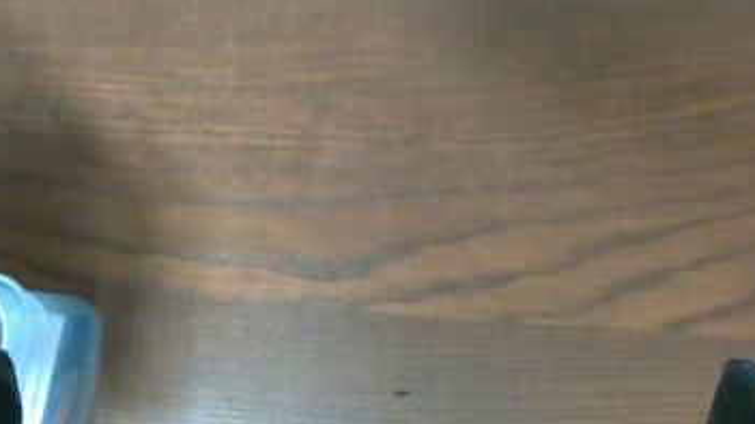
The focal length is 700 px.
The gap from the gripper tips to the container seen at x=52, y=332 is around 24.8 cm.
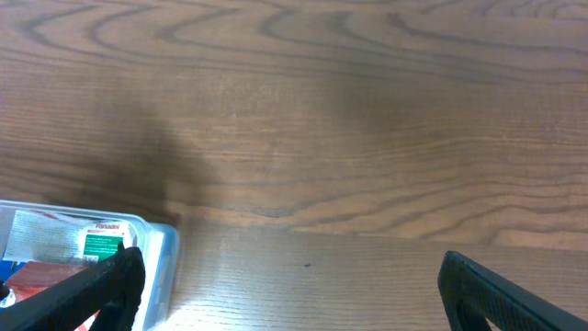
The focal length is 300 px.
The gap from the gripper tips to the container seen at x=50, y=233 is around 30.3 cm.
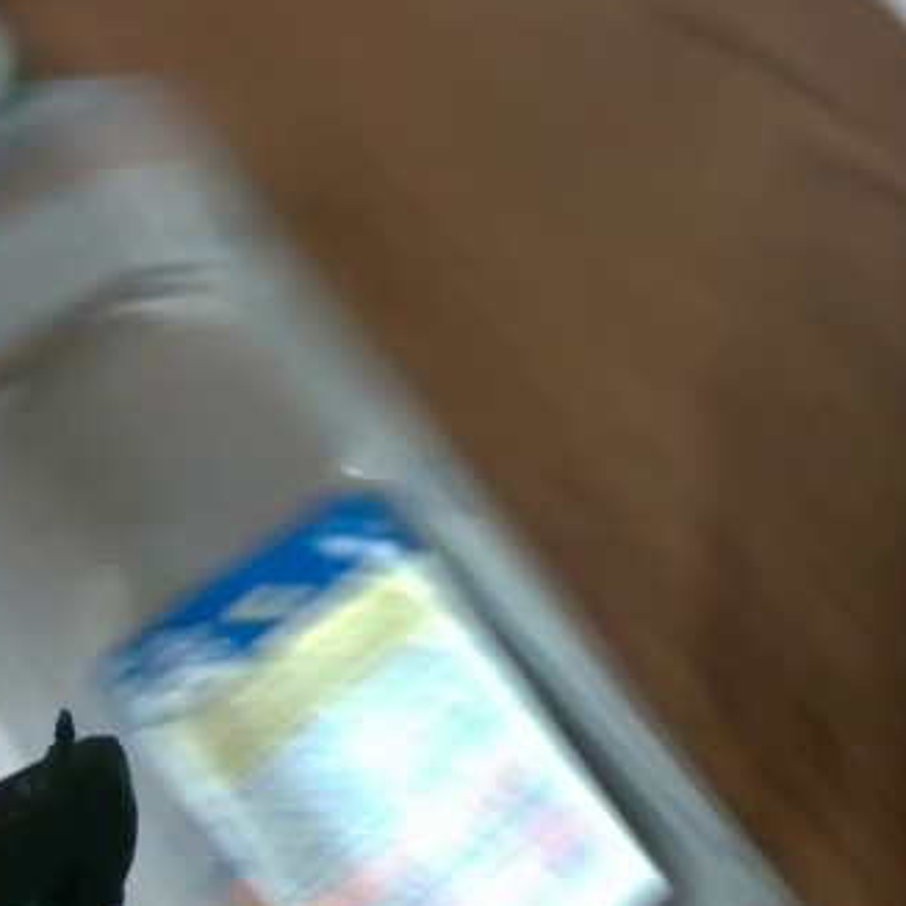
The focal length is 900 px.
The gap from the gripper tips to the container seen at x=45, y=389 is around 30.9 cm.
